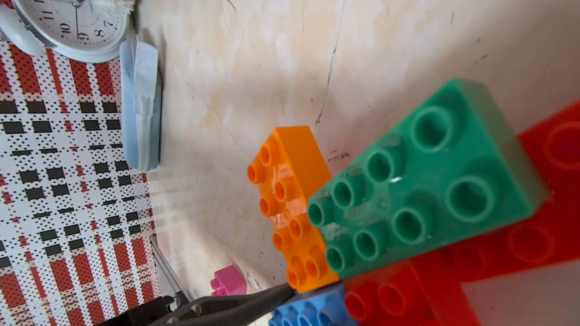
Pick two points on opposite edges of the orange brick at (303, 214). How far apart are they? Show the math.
Physical size ~ 6.3 cm
Opposite edges: (273, 133), (329, 284)
Apparent size = sqrt((329 - 273)**2 + (284 - 133)**2) = 161 px
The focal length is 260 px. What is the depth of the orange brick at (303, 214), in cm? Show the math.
Distance = focal length * physical size / apparent size = 260 * 6.3 / 161 = 10.2 cm
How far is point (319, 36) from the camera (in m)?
0.133
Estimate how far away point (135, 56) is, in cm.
30.6
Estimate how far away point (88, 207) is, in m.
0.544
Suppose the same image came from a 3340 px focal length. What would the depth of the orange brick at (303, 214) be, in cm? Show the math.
Distance = focal length * physical size / apparent size = 3340 * 6.3 / 161 = 130.7 cm
